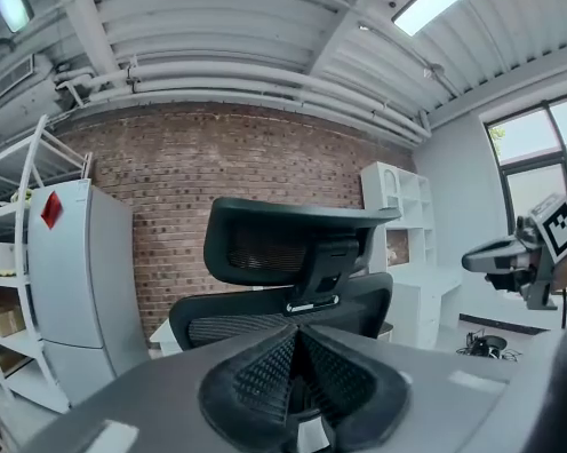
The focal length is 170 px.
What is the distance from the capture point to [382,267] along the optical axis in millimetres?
1480

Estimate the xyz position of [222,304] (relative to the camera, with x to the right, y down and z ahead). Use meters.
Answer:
(-0.108, 0.134, 0.276)

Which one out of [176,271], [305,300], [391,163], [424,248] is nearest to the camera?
[305,300]

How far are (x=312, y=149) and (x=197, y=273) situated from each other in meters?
1.583

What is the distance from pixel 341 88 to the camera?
136.1cm

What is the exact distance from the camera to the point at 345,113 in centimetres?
172.4

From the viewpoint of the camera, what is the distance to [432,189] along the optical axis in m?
1.971

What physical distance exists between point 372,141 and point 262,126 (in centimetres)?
143.1

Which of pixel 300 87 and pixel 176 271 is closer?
pixel 176 271

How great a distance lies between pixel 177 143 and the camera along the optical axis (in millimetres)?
1343

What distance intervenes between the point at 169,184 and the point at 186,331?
4.504 feet

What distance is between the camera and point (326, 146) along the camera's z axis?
1763 mm

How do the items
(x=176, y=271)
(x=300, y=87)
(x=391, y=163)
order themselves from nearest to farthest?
(x=176, y=271) < (x=300, y=87) < (x=391, y=163)

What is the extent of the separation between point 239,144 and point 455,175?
2661 millimetres

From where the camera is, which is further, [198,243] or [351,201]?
[351,201]

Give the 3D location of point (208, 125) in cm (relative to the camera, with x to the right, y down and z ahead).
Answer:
(-69.4, -93.1, 143.7)

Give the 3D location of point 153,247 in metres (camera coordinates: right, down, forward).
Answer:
(-1.022, 0.148, 1.200)

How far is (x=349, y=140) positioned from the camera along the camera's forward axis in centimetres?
187.9

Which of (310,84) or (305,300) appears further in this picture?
(310,84)

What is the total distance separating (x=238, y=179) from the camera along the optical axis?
1.458 m

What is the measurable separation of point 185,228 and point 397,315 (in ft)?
6.453

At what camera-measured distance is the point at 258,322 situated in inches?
11.17

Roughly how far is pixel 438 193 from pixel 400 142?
944 mm
